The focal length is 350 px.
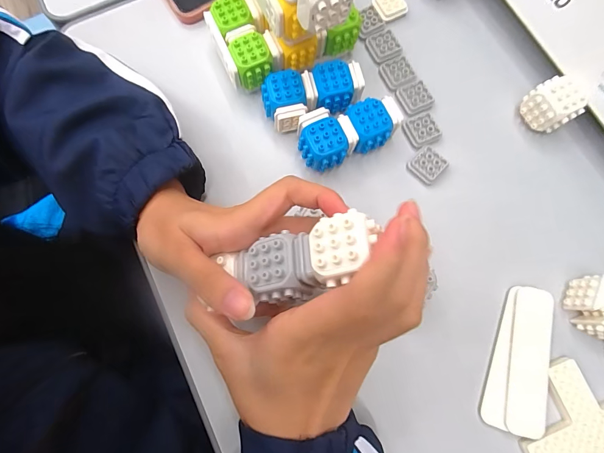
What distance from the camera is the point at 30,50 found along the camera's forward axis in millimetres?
235

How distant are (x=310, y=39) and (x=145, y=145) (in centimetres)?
15.7

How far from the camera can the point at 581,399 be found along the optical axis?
0.270 m

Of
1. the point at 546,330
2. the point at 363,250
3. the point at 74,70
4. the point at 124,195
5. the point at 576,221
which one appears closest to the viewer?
the point at 363,250

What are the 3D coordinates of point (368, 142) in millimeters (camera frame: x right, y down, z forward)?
(53, -67, 286)

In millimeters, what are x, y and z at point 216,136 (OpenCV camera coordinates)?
(-79, -83, 313)

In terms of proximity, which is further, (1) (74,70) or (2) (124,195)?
(1) (74,70)

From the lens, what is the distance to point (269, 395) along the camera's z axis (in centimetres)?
18.5

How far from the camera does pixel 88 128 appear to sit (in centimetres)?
23.3

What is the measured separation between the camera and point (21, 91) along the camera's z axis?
234 millimetres

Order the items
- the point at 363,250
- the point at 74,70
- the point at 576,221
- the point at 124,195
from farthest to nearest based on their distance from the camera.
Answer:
the point at 576,221 → the point at 74,70 → the point at 124,195 → the point at 363,250

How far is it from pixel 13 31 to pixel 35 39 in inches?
0.64

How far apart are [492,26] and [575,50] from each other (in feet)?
0.255

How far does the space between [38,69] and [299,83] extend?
0.193m

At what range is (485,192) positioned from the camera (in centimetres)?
31.5

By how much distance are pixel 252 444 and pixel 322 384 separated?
0.188 feet

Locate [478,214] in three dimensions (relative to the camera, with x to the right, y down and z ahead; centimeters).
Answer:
(15.1, -1.0, 31.2)

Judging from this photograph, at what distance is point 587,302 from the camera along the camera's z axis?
0.272 meters

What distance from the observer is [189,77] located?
32.1 centimetres

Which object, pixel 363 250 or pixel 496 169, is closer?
pixel 363 250

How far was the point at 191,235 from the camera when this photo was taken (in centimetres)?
19.6

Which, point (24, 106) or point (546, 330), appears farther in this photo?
point (546, 330)

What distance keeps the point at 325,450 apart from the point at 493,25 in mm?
391
